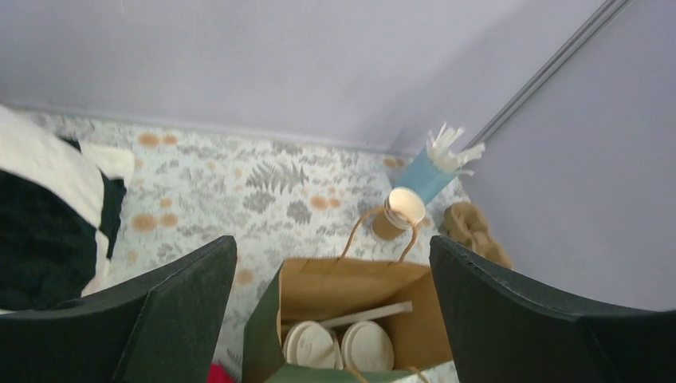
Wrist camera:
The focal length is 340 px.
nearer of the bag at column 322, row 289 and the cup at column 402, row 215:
the bag
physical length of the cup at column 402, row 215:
4.9 inches
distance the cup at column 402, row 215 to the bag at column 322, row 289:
11.8 inches
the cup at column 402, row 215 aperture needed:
2.6 inches
